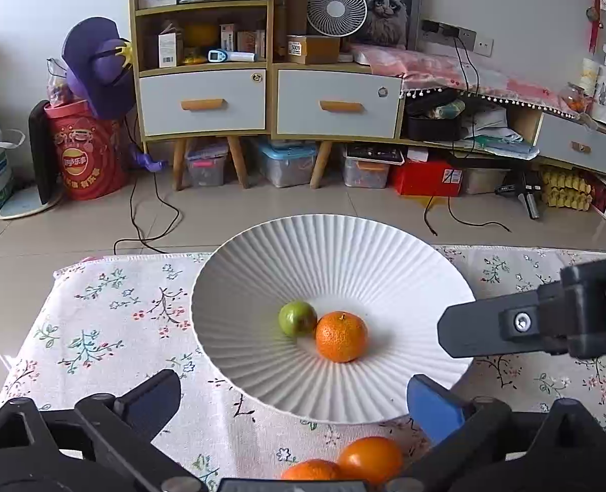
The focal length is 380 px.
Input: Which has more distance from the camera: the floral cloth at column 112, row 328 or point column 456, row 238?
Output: Point column 456, row 238 is deeper.
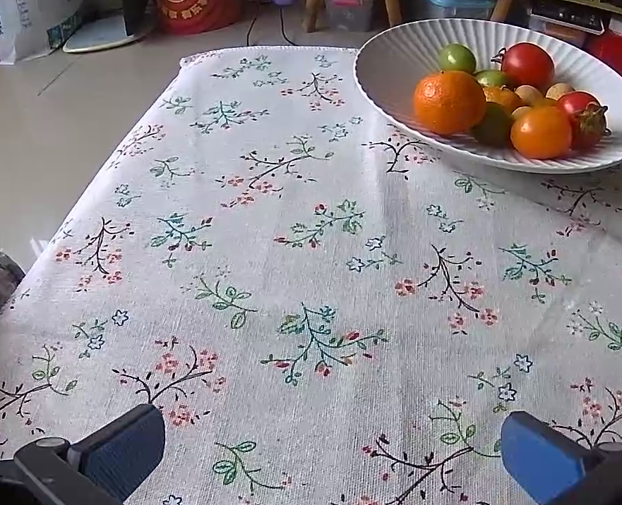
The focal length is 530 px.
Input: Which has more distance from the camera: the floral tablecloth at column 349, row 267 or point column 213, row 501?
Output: The floral tablecloth at column 349, row 267 is deeper.
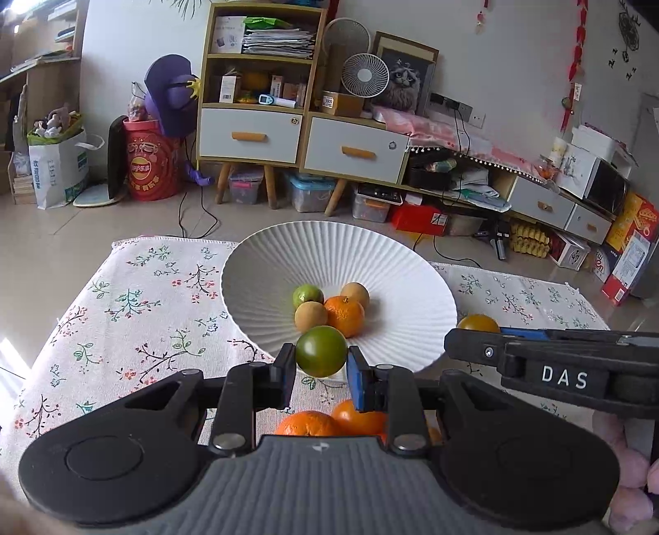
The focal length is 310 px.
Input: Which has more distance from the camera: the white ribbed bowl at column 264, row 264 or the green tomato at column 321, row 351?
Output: The white ribbed bowl is deeper.
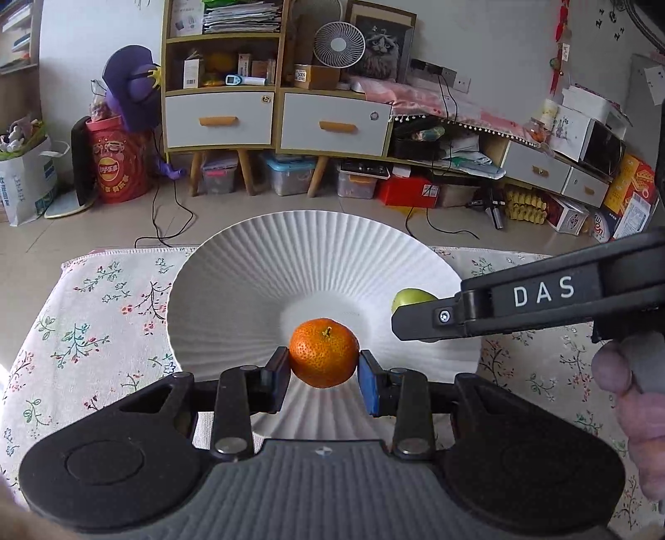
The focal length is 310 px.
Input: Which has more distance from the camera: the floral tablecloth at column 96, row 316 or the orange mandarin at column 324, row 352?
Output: The floral tablecloth is deeper.
